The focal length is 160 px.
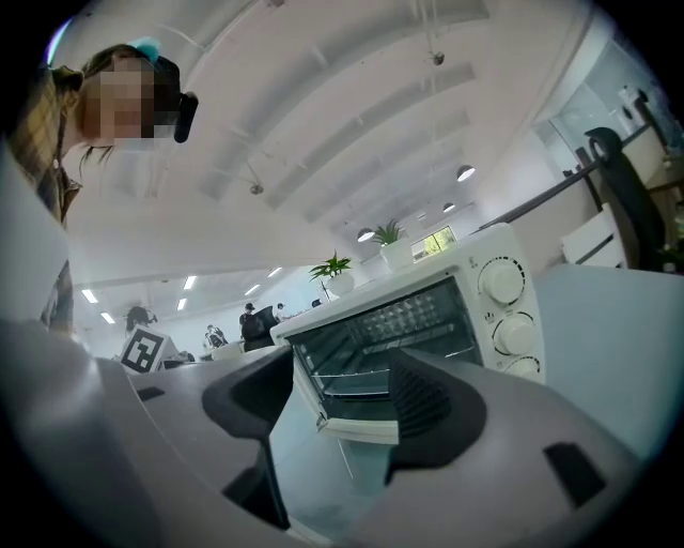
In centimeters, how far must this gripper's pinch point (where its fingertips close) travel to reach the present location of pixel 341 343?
35.9

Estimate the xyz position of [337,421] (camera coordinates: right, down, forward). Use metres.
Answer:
(-0.013, 0.312, 0.267)

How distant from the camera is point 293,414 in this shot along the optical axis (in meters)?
0.377

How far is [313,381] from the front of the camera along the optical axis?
12.07 inches

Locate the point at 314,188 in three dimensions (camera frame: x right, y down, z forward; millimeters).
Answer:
(-663, -1927, 3473)

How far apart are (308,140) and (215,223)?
2203 mm

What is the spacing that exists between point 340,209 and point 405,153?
2187 millimetres

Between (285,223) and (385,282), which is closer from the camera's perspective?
(385,282)

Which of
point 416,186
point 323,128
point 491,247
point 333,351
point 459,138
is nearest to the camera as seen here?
point 491,247

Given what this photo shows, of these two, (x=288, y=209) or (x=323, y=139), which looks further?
(x=288, y=209)

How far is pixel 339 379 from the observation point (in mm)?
347

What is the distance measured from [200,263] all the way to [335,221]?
360.9cm

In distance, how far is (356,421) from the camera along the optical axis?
0.249 meters

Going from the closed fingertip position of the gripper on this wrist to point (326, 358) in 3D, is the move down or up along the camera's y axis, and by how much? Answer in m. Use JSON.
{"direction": "down", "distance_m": 0.156}

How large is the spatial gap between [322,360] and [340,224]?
486.4cm

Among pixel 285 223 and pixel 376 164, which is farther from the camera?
pixel 285 223

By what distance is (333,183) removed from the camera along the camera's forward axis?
138.28 inches

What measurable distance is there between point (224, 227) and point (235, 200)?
598 millimetres

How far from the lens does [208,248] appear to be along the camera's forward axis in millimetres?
2191

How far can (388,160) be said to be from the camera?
3.237 meters

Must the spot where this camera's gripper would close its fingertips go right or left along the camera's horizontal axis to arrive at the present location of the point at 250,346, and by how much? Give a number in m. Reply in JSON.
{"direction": "left", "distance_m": 0.631}

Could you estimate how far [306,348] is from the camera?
333mm

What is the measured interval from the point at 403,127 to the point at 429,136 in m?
0.732

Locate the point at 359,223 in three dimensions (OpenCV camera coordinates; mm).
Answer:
(534, -1602, 5149)

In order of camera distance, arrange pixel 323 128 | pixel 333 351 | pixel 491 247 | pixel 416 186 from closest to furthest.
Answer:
pixel 491 247, pixel 333 351, pixel 323 128, pixel 416 186

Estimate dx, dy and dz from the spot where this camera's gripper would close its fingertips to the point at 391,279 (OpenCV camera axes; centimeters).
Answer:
(6.4, -4.4, 7.9)

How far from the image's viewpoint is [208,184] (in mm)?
2117
